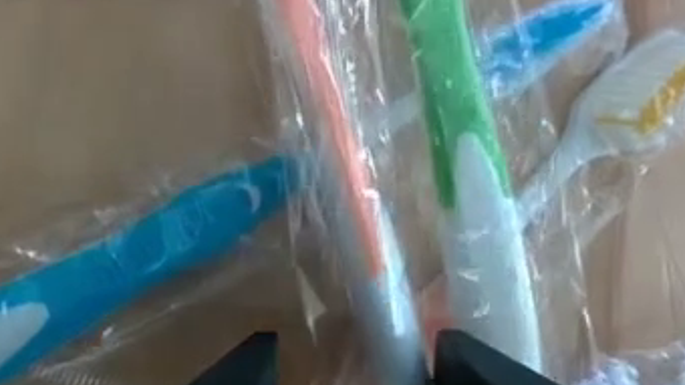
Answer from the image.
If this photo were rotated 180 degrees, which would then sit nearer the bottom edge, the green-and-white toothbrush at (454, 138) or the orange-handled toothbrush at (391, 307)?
The green-and-white toothbrush.
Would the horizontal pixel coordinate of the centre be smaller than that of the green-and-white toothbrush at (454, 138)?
Yes.
